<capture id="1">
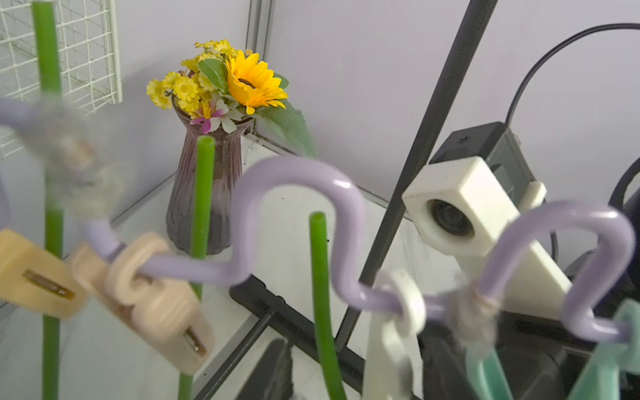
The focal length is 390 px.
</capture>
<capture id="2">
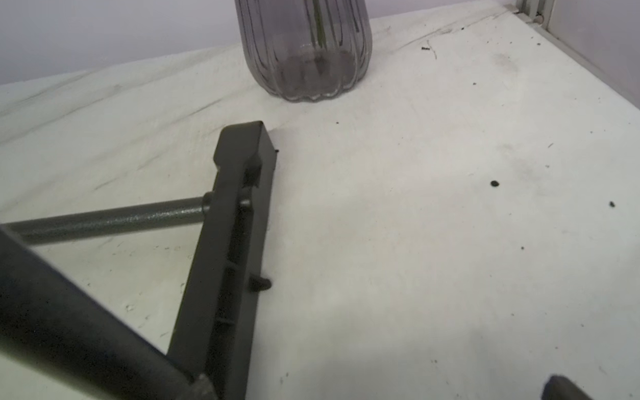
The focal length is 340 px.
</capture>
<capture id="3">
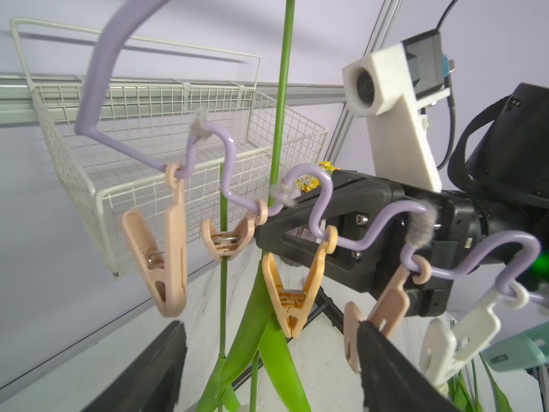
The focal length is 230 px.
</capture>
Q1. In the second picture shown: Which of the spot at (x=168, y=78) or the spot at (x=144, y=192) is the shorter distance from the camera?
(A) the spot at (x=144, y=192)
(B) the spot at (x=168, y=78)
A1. (A)

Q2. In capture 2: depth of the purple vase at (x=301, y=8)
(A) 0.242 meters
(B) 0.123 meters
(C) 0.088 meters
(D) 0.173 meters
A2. (A)

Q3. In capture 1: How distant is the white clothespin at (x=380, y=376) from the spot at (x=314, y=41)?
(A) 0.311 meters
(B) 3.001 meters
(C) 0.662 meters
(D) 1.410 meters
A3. (C)

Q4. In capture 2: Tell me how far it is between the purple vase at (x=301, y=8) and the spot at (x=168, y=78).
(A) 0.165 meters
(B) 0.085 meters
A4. (A)

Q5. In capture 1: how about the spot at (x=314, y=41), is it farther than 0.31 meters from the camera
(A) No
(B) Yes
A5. (B)

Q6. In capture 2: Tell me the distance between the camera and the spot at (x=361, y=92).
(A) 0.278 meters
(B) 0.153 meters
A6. (A)

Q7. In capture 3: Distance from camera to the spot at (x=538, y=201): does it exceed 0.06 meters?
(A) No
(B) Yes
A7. (B)

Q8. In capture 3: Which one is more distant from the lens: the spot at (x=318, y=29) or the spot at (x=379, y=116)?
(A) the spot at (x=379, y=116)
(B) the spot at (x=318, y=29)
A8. (B)

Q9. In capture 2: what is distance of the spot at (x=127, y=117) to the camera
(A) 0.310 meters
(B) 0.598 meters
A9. (A)

